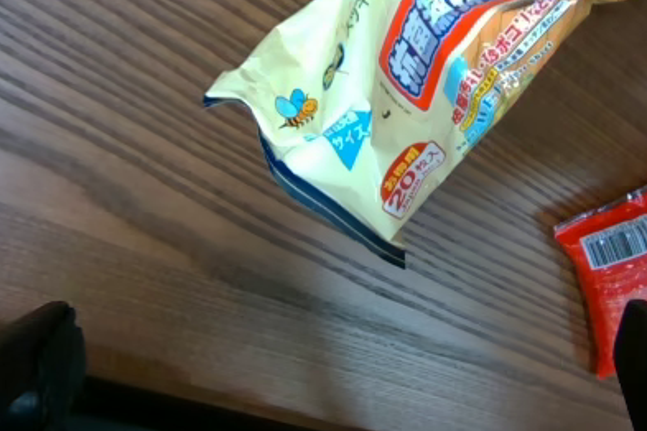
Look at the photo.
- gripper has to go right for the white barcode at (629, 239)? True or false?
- True
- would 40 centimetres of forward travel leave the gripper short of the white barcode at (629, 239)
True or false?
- False
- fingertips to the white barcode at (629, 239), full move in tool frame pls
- 16.9 centimetres to the right / 12.2 centimetres down / 19.2 centimetres forward
